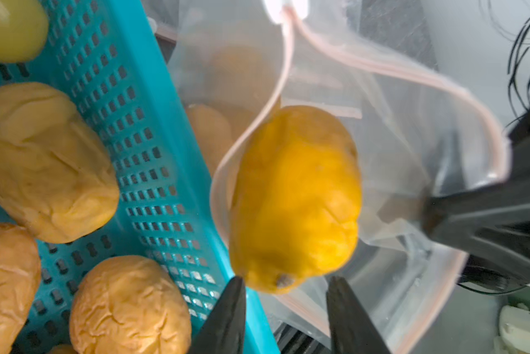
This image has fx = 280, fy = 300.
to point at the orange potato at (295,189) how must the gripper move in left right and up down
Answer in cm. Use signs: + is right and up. 0.3, 2.4
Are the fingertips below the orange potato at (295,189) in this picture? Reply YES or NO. YES
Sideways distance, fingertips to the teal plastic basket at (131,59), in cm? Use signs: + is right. -7.3
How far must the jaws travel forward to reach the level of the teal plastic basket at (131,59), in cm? 7.1
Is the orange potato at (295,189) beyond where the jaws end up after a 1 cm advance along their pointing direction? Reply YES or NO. YES
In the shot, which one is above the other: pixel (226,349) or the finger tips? the finger tips
